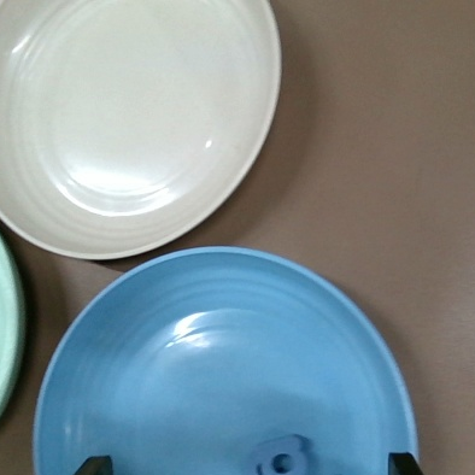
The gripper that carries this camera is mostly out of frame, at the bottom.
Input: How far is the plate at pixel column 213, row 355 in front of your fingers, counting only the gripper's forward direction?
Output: 9.3 centimeters
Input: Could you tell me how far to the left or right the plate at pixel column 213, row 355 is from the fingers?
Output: left by 2.6 centimeters
